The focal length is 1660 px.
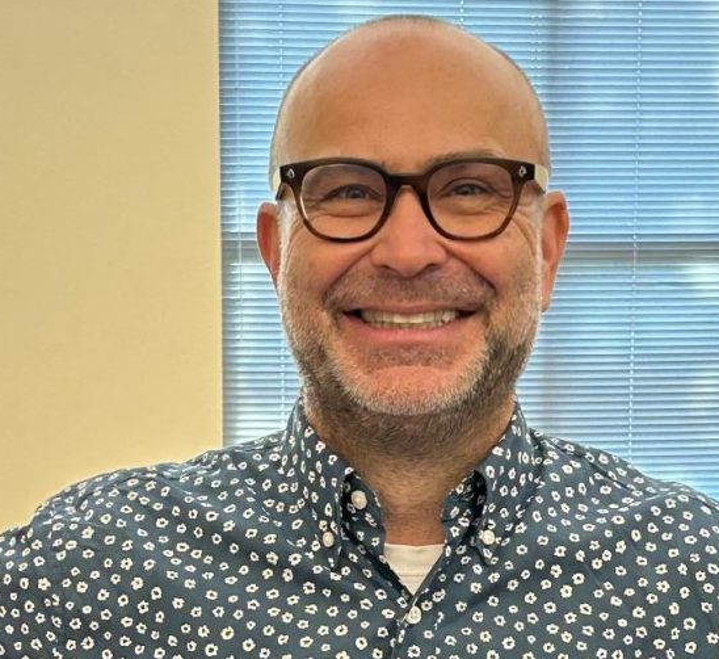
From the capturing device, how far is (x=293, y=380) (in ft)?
17.8

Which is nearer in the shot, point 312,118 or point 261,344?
point 312,118

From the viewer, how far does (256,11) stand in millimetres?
5245

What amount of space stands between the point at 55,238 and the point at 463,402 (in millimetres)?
3958

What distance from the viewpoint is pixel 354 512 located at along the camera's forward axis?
1.32 metres

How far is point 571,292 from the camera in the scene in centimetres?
547

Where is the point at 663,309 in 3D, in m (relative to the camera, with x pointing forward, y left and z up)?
(5.50, -1.01, 0.07)

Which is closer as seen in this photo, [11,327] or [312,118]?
[312,118]

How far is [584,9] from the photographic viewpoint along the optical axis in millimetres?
5370

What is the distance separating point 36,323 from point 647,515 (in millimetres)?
4008

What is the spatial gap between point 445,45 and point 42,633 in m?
0.56

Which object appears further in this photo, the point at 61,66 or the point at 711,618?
the point at 61,66

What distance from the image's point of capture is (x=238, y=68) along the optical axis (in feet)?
17.2

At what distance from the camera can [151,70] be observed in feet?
16.8

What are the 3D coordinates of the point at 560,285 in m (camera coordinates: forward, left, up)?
(5.46, -0.67, 0.15)

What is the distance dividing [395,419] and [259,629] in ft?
0.64

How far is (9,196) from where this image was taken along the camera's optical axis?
5092 mm

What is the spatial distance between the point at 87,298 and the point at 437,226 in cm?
396

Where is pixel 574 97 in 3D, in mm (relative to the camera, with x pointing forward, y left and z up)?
(5397, -702, 757)

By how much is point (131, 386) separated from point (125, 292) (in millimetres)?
297

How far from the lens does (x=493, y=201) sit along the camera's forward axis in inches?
52.5
